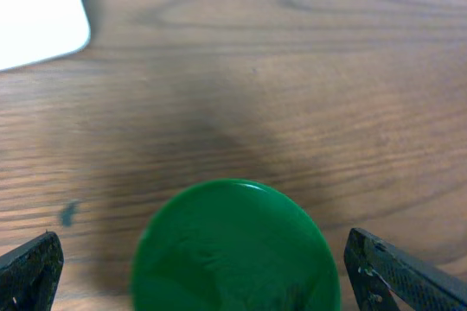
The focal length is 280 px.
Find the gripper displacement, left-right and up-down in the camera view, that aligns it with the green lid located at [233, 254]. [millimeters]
Right by 11 millimeters and up by 6 millimeters
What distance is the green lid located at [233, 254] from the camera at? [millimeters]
88 millimeters
